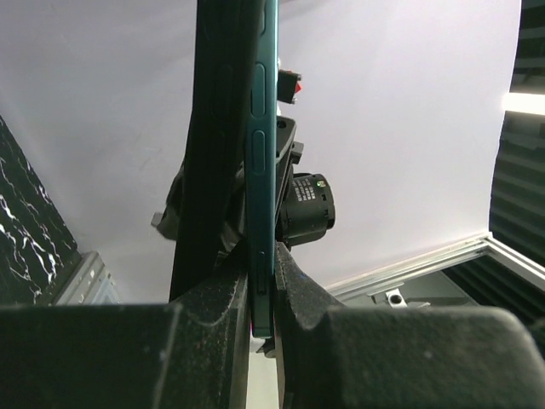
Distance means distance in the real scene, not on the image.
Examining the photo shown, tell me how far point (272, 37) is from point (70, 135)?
2.145 ft

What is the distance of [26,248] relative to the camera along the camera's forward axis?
527mm

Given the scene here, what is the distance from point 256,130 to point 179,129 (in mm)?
594

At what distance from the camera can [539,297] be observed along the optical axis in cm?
252.0

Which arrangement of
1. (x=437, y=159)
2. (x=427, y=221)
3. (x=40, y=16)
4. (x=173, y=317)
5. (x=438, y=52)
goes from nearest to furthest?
(x=173, y=317)
(x=40, y=16)
(x=438, y=52)
(x=437, y=159)
(x=427, y=221)

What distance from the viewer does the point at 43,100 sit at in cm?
59.1

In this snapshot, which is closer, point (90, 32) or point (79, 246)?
point (90, 32)

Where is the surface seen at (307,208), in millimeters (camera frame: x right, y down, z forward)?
(38, 1, 308)

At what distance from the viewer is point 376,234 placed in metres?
0.814

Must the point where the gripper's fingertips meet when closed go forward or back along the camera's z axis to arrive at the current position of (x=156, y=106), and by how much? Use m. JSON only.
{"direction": "forward", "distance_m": 0.475}

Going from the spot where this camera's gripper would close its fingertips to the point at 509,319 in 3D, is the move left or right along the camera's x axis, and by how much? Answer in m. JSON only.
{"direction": "right", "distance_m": 0.027}

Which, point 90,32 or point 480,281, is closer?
point 90,32

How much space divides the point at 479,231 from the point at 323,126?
528mm

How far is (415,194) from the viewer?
778 mm

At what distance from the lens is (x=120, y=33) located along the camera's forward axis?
0.574m

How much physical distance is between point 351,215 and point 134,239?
0.491m

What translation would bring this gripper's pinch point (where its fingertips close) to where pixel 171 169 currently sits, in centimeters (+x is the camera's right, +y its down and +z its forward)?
(-18.9, -9.5, 52.5)

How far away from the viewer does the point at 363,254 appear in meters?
0.835

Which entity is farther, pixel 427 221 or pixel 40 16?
pixel 427 221

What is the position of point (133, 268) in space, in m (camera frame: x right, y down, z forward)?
(-0.305, 0.141, 0.763)

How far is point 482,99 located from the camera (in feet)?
2.269

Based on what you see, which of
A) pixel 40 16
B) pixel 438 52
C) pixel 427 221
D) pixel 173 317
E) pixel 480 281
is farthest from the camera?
pixel 480 281

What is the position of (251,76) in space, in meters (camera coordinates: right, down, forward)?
(-0.004, -0.033, 0.084)

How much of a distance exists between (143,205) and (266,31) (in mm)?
666

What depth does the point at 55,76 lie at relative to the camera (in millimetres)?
581

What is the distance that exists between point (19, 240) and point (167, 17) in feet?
1.455

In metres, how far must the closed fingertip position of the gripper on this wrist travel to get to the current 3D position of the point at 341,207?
0.640
